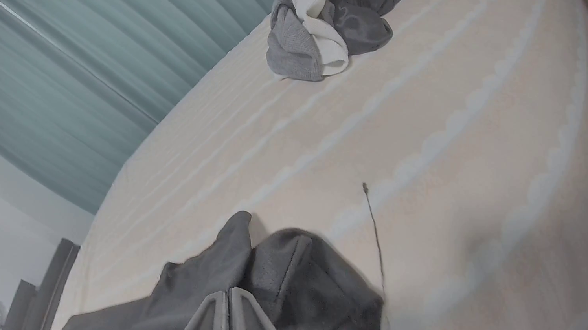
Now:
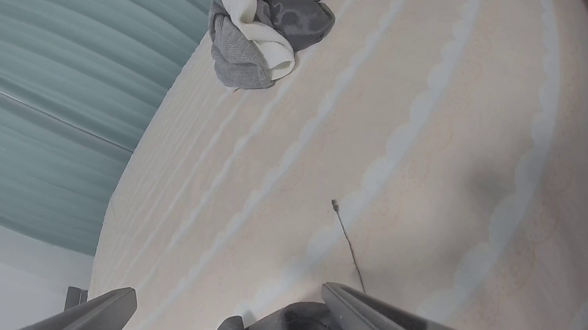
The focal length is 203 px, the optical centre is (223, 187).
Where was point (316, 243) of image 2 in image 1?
[341, 219]
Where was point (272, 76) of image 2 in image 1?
[324, 71]
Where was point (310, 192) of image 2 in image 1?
[343, 174]
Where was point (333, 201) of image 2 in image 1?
[364, 184]
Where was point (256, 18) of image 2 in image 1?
[320, 16]
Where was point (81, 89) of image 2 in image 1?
[123, 51]
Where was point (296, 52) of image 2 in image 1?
[351, 55]
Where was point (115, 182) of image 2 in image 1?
[134, 148]
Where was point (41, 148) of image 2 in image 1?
[70, 99]
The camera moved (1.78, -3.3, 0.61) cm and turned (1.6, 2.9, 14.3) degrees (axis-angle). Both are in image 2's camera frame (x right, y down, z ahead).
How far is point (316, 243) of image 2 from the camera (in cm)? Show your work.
Match in image 1: (341, 219)
Lens distortion: too large to triangulate
Estimated depth: about 13.0 cm
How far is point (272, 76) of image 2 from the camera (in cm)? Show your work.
Match in image 1: (324, 71)
Lens distortion: too large to triangulate
Estimated depth: about 23.8 cm
